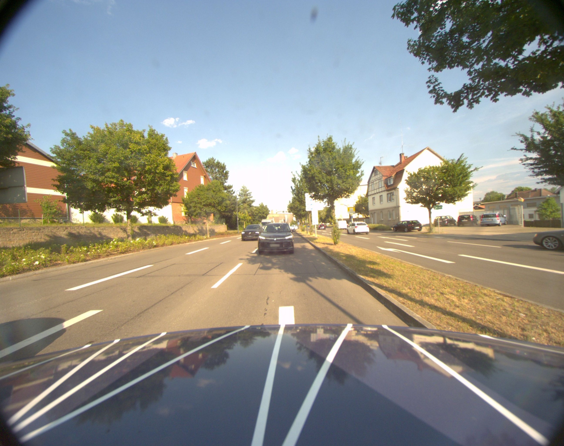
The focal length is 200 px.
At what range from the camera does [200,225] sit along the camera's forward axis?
32369mm

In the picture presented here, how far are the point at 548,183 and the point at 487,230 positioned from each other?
37.1 feet

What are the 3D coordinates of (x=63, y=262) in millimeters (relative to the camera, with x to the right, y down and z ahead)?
(-9470, 1618, 8541)

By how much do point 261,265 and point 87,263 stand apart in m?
8.13

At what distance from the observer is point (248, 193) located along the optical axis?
50.7 metres

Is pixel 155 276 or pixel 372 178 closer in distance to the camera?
pixel 155 276

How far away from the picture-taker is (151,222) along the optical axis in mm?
26695

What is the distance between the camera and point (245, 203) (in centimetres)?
5143

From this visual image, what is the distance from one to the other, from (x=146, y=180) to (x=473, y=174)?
2847 cm

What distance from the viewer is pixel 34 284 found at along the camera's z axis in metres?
6.34

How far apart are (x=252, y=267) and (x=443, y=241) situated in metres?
14.4

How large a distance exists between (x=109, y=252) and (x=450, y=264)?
15415 mm

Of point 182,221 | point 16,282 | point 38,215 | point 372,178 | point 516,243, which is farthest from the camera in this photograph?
point 372,178

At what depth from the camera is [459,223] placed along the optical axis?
2559cm

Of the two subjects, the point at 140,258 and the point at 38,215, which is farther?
the point at 38,215

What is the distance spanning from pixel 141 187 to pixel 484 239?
24.7 metres

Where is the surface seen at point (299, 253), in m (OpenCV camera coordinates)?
(0.89, 1.57, 10.99)

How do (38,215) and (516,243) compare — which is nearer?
(516,243)

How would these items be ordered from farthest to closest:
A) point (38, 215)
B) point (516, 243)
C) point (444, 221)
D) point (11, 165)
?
1. point (444, 221)
2. point (38, 215)
3. point (516, 243)
4. point (11, 165)

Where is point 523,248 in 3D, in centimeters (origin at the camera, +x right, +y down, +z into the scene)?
(1224, 118, 1010)

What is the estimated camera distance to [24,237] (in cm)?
1415

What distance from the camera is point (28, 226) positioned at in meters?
15.6

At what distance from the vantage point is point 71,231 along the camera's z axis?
1667cm
